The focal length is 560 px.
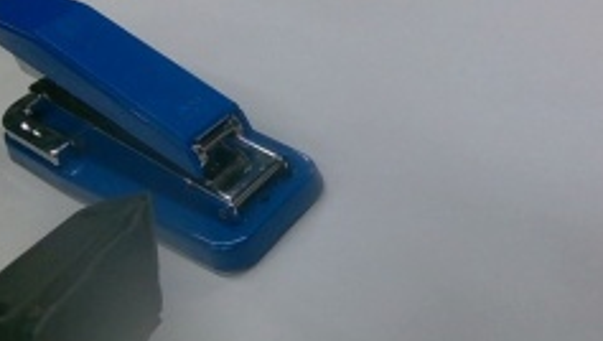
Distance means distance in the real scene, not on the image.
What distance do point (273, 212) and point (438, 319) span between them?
60mm

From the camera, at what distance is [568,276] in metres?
0.150

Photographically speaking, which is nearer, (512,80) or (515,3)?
(512,80)

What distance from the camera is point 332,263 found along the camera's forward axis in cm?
16.8

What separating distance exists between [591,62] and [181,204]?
0.562 feet

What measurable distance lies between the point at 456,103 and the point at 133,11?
197mm

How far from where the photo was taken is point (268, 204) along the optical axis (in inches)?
6.94

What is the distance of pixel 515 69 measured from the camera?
0.223m

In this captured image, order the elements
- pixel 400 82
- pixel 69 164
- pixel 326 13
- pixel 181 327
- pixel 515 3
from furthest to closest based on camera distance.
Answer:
1. pixel 326 13
2. pixel 515 3
3. pixel 400 82
4. pixel 69 164
5. pixel 181 327

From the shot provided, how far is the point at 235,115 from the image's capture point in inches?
6.87

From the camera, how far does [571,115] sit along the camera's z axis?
19.8 centimetres

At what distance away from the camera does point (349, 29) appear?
268mm

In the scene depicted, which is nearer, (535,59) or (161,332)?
(161,332)

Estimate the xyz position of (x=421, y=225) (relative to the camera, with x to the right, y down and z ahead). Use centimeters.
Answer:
(3.8, 1.7, 17.3)

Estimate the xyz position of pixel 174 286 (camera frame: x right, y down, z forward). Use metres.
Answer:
(-0.038, 0.035, 0.172)

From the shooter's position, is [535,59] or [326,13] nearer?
[535,59]

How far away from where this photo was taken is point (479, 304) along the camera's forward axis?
0.149 m

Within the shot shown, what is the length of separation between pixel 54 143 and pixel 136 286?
0.467ft

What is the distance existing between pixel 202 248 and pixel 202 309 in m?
0.018

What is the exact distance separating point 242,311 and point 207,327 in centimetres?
1.1

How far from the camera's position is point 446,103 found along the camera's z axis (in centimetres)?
21.5

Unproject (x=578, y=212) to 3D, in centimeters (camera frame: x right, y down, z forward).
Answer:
(8.7, 1.3, 16.6)

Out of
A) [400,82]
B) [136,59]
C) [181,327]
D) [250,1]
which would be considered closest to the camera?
[181,327]
